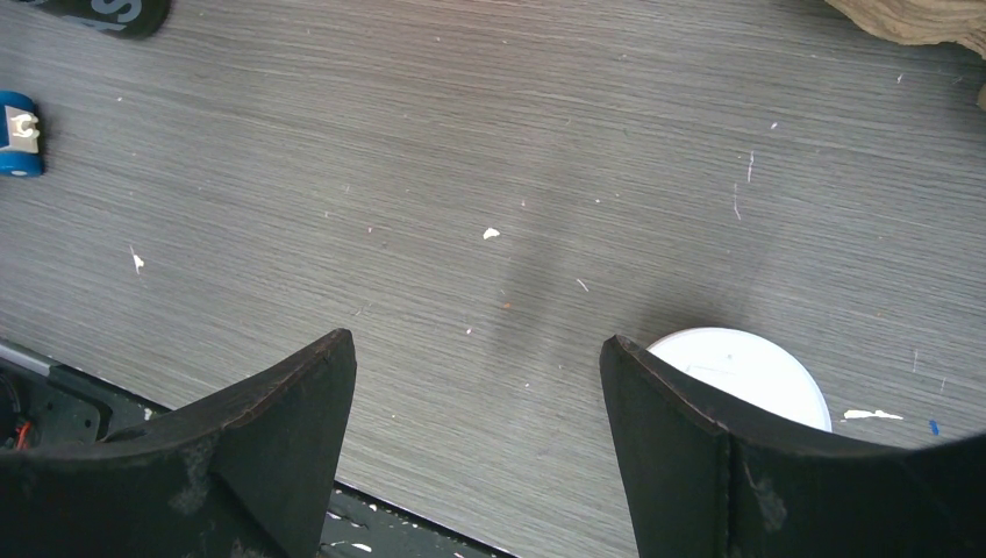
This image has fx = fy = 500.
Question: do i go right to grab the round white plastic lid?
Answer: yes

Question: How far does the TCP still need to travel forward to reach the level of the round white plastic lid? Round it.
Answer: about 4 cm

